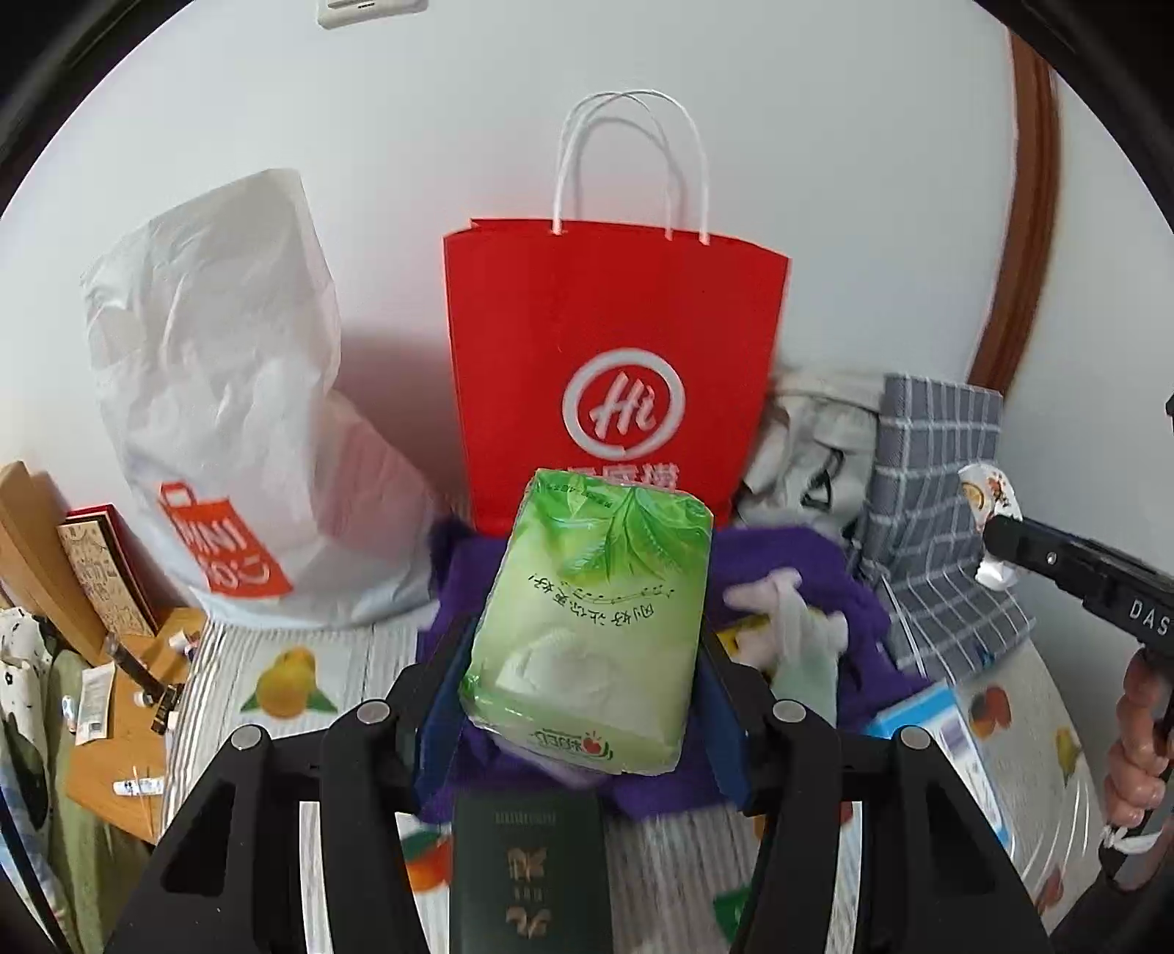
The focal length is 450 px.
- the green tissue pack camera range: 4in
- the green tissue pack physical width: 2in
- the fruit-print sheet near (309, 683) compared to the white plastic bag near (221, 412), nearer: the white plastic bag
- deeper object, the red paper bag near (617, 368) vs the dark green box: the red paper bag
